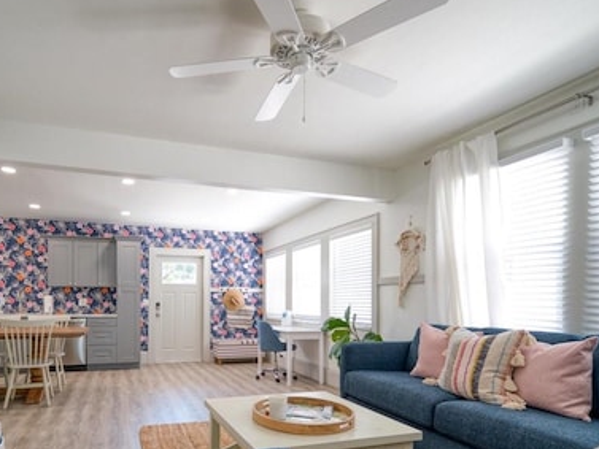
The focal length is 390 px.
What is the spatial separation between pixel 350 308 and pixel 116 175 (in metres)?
2.83

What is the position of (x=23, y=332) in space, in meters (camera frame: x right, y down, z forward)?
(-2.72, 1.06, 3.28)

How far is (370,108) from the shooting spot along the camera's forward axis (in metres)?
2.84

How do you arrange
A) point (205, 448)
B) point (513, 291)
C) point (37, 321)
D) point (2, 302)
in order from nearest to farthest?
1. point (205, 448)
2. point (513, 291)
3. point (37, 321)
4. point (2, 302)

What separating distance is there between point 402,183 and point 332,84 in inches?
70.5

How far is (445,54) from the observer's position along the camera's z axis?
2.31 meters

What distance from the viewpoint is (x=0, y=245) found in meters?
5.24

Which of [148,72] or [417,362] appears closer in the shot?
[148,72]

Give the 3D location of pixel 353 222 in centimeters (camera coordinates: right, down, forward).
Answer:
(56, 1, 467)

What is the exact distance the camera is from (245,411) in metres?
1.93

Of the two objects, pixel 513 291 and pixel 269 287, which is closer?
pixel 513 291

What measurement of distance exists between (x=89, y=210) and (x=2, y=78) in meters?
3.29

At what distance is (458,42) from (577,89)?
101 centimetres

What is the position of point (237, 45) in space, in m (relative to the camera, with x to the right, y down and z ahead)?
(-0.34, -0.90, 2.04)

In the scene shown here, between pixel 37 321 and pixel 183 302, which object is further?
pixel 183 302

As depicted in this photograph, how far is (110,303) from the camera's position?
5.81 meters

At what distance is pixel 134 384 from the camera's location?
434 cm

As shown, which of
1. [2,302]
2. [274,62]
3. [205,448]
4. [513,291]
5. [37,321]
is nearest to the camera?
[274,62]

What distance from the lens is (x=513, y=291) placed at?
2.94 m

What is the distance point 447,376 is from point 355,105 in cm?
181

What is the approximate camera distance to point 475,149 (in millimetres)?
3178

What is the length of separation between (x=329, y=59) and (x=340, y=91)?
65cm

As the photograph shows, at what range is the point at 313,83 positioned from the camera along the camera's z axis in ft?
8.03
